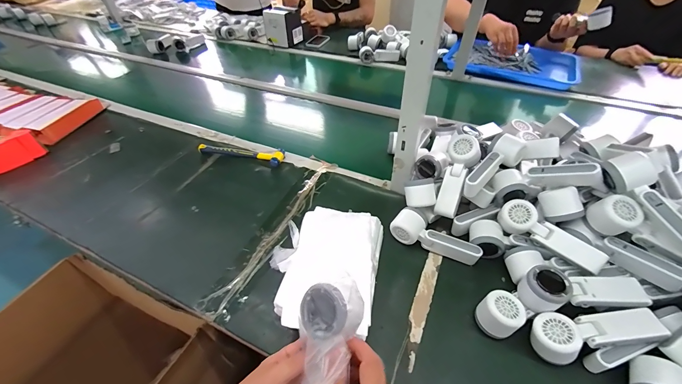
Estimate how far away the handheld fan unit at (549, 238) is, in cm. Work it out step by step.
Edge pixels: (501, 208), (608, 260)
Actual span across the line of sight ~ 21.2 cm
Span in pixels = sqrt((608 - 501)**2 + (260 - 208)**2) = 119 px
Focal length ~ 290 px
Depth = focal length * actual span / span in pixels = 290 * 21.2 / 119 = 51.7 cm
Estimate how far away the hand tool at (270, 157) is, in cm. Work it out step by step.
Edge pixels: (198, 150), (285, 156)
Actual span across the line of sight ~ 23.7 cm
Span in pixels = sqrt((285 - 198)**2 + (156 - 150)**2) = 87 px
Depth = focal length * actual span / span in pixels = 290 * 23.7 / 87 = 79.0 cm
